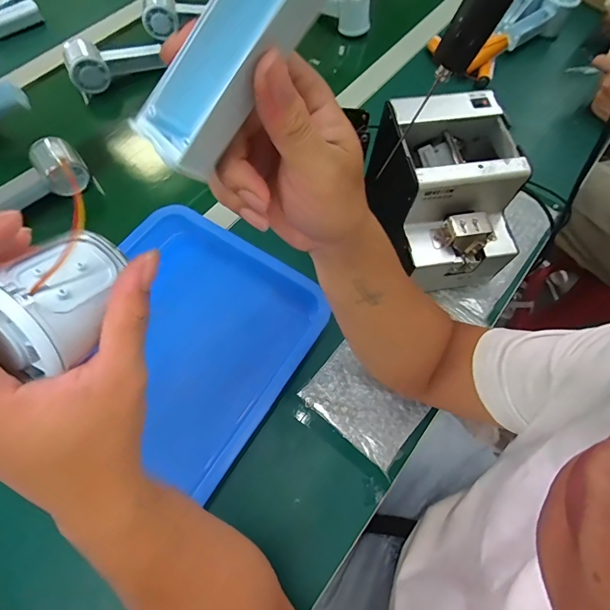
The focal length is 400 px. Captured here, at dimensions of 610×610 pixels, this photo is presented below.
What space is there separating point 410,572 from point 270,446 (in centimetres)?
18.1

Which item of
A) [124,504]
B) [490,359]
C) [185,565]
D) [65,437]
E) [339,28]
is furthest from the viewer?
[339,28]

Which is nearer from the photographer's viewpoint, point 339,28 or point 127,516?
point 127,516

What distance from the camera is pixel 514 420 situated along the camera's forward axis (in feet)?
1.05

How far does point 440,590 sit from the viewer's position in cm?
33.4

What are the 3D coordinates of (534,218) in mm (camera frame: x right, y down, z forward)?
(317, -119, 548)

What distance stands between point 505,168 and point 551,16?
1.665 feet

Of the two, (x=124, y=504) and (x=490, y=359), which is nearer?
(x=124, y=504)

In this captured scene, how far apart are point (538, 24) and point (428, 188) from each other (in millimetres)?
543

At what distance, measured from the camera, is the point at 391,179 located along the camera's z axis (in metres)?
0.48

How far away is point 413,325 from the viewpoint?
0.34m

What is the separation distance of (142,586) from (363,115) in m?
0.48

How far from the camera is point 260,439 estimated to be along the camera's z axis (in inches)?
17.12

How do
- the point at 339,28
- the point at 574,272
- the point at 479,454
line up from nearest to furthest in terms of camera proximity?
the point at 479,454
the point at 339,28
the point at 574,272

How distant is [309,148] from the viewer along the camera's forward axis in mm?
178

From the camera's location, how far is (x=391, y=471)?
420 millimetres

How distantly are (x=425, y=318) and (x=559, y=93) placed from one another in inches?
22.70

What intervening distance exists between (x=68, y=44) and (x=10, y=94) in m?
0.16

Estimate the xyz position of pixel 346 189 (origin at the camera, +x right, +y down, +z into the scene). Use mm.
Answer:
(21, -60, 204)

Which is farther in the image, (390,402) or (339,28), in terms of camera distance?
(339,28)

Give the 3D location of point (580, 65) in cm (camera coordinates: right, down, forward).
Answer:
(47.4, -41.2, 68.2)

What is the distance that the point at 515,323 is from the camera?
3.761 feet

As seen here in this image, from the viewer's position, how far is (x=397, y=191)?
1.618ft
